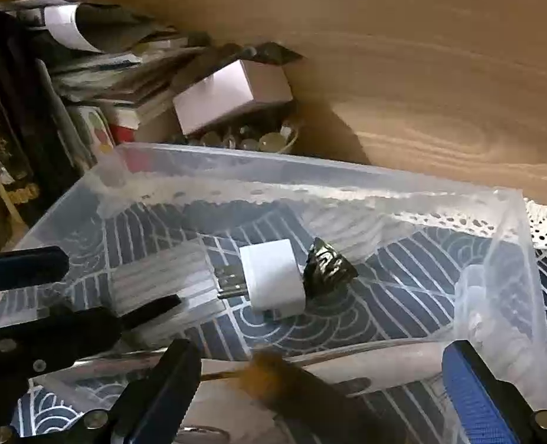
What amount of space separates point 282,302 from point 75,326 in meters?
0.104

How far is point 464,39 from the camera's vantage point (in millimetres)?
214

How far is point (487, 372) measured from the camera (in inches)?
3.14

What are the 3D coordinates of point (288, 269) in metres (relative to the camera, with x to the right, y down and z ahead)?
(0.007, 0.025, 0.186)

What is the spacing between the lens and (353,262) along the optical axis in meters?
0.230

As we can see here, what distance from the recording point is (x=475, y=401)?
0.250 ft

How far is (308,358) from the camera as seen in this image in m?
0.146

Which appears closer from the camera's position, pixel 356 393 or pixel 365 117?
pixel 356 393

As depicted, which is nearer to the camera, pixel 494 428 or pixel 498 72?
pixel 494 428

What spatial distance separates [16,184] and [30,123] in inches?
2.03

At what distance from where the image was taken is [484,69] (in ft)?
0.718

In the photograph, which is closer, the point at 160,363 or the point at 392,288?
the point at 160,363

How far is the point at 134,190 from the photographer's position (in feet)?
0.888

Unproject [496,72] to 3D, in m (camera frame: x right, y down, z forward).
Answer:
(0.160, -0.115, 0.216)

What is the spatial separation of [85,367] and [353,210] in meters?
0.200

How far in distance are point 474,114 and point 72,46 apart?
12.78 inches

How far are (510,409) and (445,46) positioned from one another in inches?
9.77

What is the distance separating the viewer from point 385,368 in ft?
0.468

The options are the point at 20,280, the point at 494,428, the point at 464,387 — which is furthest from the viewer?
the point at 20,280

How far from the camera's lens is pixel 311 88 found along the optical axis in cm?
29.9

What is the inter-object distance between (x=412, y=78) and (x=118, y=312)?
27.0 centimetres

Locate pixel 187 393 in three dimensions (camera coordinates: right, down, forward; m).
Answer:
(-0.026, 0.049, 0.097)

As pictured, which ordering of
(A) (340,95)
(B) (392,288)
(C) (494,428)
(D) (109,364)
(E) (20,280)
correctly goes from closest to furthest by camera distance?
1. (C) (494,428)
2. (E) (20,280)
3. (D) (109,364)
4. (B) (392,288)
5. (A) (340,95)
